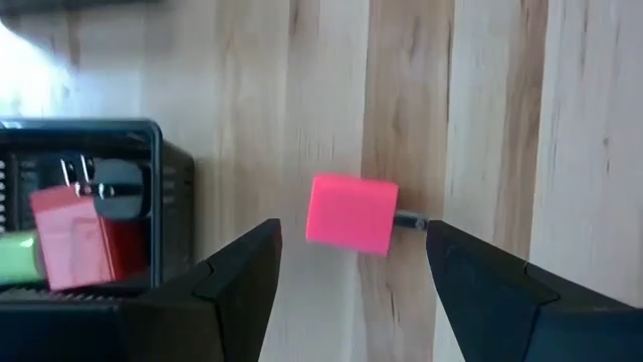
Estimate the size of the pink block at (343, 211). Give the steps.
Physical size ~ 3.8 cm
Endpoints: (310, 207), (393, 219)
Size in the image = sqrt((393 - 310)**2 + (219 - 207)**2) = 84 px
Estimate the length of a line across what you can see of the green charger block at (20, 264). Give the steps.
Physical size ~ 2.8 cm
Endpoints: (18, 233), (22, 282)
Size in the image = sqrt((22 - 18)**2 + (282 - 233)**2) = 49 px
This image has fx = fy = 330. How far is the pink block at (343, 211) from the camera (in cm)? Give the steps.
Depth = focal length * physical size / size in the image = 330 * 3.8 / 84 = 14.9 cm
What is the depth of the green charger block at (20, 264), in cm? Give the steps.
Depth = focal length * physical size / size in the image = 330 * 2.8 / 49 = 18.9 cm
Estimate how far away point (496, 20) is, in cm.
16.5
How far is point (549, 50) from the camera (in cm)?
16.2
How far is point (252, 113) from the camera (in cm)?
18.7
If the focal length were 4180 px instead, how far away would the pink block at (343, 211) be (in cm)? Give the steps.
Depth = focal length * physical size / size in the image = 4180 * 3.8 / 84 = 189.1 cm
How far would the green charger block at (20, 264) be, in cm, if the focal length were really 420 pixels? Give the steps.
Depth = focal length * physical size / size in the image = 420 * 2.8 / 49 = 24.0 cm
